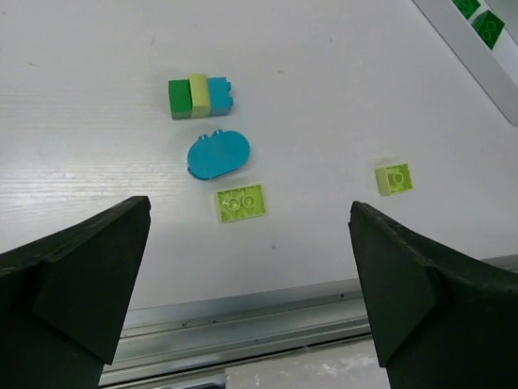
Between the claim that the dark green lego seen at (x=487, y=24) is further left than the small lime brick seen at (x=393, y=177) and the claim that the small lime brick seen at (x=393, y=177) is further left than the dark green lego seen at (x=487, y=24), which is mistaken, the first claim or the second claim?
the first claim
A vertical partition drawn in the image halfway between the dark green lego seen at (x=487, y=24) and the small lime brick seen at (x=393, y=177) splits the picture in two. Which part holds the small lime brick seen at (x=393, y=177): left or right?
left
